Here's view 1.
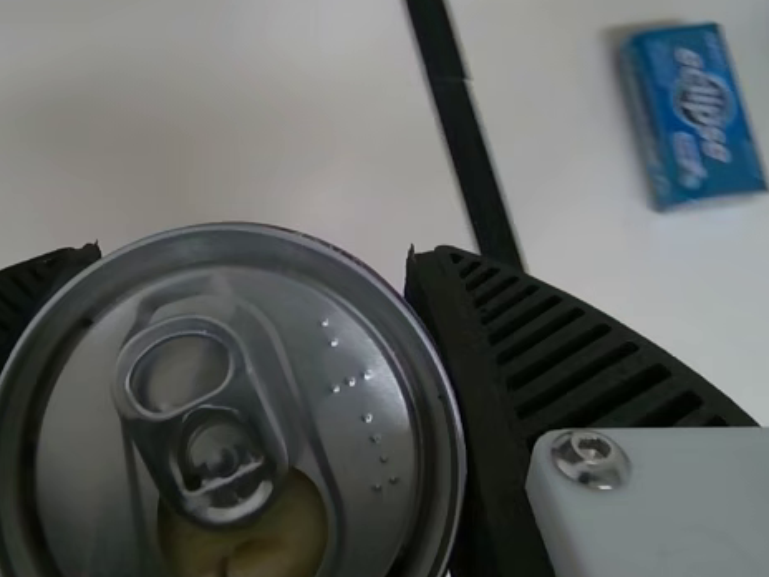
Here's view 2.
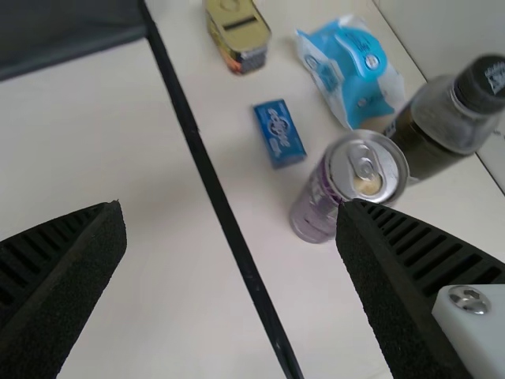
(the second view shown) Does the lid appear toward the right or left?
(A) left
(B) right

(B)

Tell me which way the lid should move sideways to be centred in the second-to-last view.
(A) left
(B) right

(B)

